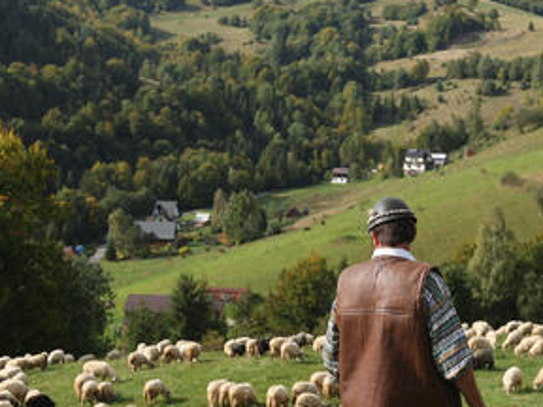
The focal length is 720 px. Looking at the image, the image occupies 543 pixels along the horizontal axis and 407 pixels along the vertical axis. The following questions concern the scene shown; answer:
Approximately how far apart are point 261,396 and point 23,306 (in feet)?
73.6

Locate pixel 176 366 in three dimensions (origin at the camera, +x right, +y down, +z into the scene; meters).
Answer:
(-3.39, 5.84, 25.55)

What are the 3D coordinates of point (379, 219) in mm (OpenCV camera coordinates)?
(871, 133, 5730)

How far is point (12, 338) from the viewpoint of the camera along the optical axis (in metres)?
38.1

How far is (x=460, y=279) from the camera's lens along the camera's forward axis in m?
66.2

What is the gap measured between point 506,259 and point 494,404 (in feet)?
189

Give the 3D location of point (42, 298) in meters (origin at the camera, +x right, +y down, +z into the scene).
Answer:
(-12.53, 5.26, 39.78)

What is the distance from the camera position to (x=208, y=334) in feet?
218

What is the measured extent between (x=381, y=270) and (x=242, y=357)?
22.5 meters

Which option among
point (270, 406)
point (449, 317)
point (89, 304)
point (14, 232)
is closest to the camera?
point (449, 317)

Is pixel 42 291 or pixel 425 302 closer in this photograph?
pixel 425 302

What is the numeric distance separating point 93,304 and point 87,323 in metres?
2.58

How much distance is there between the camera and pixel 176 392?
21.8 meters

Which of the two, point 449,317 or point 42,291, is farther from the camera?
point 42,291

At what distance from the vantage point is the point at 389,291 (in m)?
5.40

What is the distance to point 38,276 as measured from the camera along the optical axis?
3970 cm

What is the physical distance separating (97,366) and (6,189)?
62.1ft

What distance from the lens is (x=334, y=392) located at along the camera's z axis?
63.9 feet

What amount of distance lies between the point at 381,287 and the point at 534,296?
69.4 meters

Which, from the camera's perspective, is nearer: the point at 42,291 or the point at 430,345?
the point at 430,345

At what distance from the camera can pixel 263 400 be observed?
65.8 feet

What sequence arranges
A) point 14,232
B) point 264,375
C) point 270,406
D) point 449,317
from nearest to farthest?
point 449,317, point 270,406, point 264,375, point 14,232

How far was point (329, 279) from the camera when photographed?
255 feet
